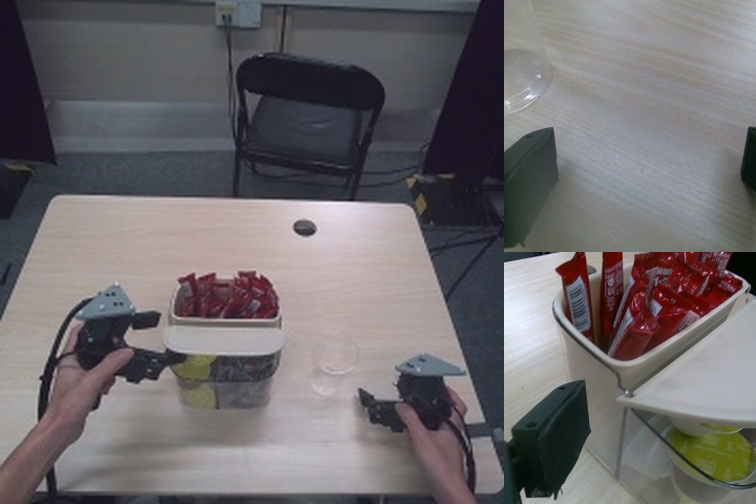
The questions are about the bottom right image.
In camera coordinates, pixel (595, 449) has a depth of 19.8 centimeters.
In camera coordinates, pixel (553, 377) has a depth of 26.7 centimeters.
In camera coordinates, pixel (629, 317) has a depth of 11.6 centimeters.
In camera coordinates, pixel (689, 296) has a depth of 14.7 centimeters.
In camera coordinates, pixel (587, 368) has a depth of 12.5 centimeters.
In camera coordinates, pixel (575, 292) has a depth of 12.2 centimeters.
